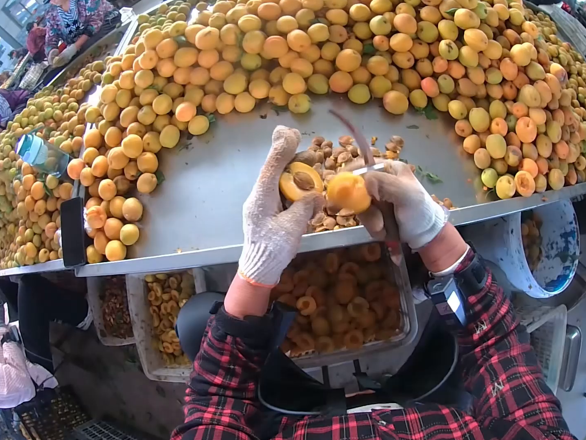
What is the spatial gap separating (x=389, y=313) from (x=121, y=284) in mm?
982

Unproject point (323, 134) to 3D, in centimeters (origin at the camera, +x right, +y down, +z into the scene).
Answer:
(5.8, -16.5, 46.5)

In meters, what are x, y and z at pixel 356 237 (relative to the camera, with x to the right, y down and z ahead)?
(0.091, 0.025, 0.355)

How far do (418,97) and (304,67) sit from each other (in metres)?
0.243

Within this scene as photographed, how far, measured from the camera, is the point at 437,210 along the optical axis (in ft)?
0.800

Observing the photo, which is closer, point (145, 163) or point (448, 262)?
point (448, 262)

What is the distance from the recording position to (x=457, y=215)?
0.342 meters

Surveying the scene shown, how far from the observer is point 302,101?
1.475ft

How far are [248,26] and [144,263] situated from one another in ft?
1.700

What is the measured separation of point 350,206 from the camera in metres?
0.263

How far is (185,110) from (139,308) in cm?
72.2

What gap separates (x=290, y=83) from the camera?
0.446 metres

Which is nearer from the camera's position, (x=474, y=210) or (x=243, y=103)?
(x=474, y=210)

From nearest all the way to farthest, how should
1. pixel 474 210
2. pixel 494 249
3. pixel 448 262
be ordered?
pixel 448 262 → pixel 474 210 → pixel 494 249

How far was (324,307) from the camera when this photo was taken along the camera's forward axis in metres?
0.559

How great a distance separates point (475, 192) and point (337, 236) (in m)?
0.310

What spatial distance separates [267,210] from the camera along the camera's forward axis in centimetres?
25.9

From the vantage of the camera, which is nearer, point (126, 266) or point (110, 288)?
point (126, 266)

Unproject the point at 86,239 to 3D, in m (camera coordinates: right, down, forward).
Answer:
(-0.483, 0.044, 0.442)

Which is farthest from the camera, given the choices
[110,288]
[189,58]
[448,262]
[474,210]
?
[110,288]

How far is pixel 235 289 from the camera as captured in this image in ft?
0.918

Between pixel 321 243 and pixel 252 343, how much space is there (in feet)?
0.555

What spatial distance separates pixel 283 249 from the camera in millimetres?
258
